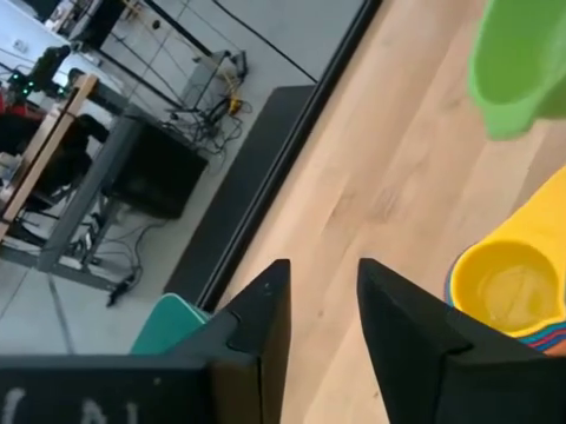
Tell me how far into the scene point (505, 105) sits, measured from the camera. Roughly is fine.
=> approx. 11 cm
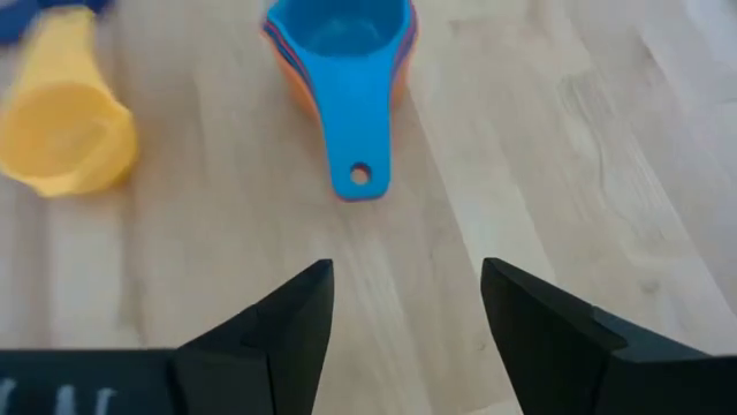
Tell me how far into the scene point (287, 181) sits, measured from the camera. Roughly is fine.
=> approx. 23 cm
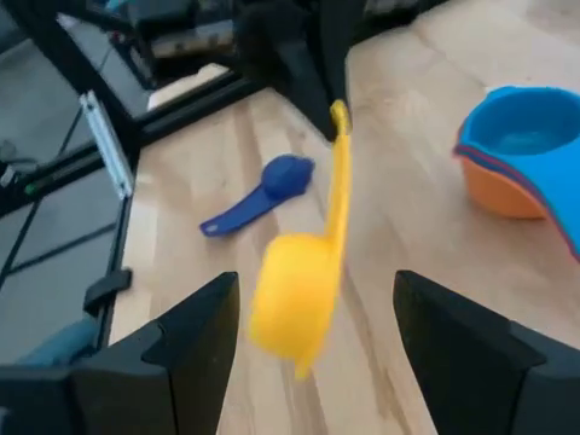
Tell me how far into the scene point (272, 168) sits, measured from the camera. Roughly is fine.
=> approx. 39 cm
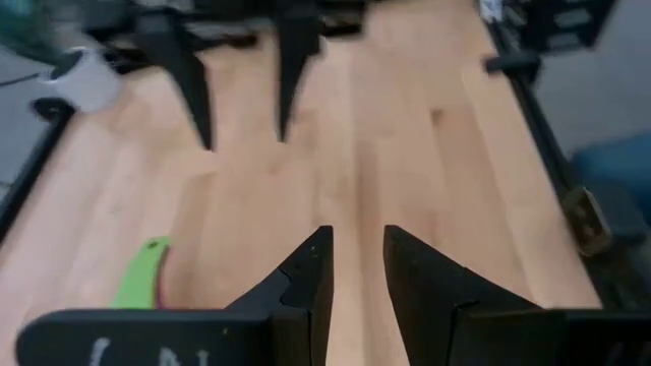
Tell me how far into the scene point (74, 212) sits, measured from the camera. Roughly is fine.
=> approx. 48 cm
